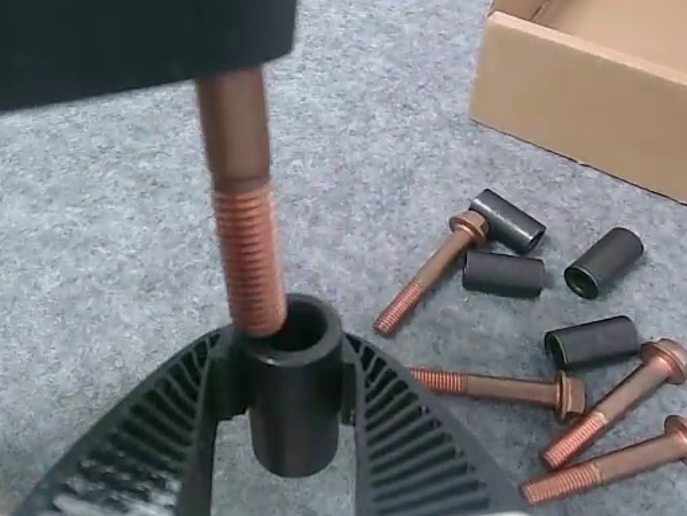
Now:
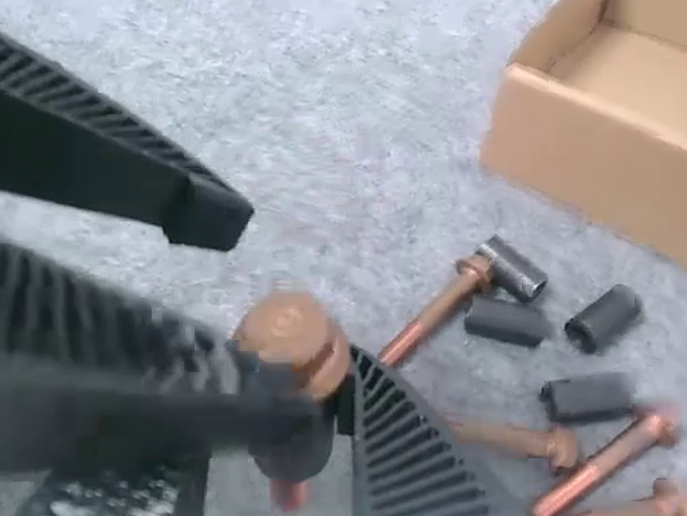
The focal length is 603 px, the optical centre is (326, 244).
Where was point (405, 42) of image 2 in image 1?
[386, 2]
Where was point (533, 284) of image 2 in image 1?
[529, 235]
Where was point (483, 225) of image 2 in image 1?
[476, 180]
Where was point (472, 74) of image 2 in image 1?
[456, 26]
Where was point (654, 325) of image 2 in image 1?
[656, 266]
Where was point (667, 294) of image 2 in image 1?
[668, 234]
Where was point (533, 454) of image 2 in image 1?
[539, 405]
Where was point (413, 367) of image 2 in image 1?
[412, 330]
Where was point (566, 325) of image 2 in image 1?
[566, 272]
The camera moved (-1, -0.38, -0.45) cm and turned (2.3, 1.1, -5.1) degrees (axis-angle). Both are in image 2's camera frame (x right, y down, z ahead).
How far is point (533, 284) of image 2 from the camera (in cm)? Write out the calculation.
Same point in image 1: (529, 235)
Lens distortion: small
With the camera's turn undone = (529, 235) rotated by (-2.3, -1.1, 5.1) degrees = (515, 277)
Disparity in x = 515 - 533 = -18 px
Pixels from centre = 515 - 326 = 189 px
Depth = (focal length · move right - pixels from centre · move ahead) / disparity = (603 · (-1) - 189 · (-0.45)) / (-18) = (-603 - (-85.05)) / (-18) = -517.95 / (-18) = 28.8 cm
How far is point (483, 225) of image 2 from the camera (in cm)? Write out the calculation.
Same point in image 1: (476, 180)
Lens distortion: small
With the camera's turn undone = (476, 180) rotated by (-2.3, -1.1, 5.1) degrees = (467, 218)
Disparity in x = 467 - 483 = -16 px
Pixels from centre = 467 - 326 = 141 px
Depth = (focal length · move right - pixels from centre · move ahead) / disparity = (603 · (-1) - 141 · (-0.45)) / (-16) = (-603 - (-63.45)) / (-16) = -539.55 / (-16) = 33.7 cm
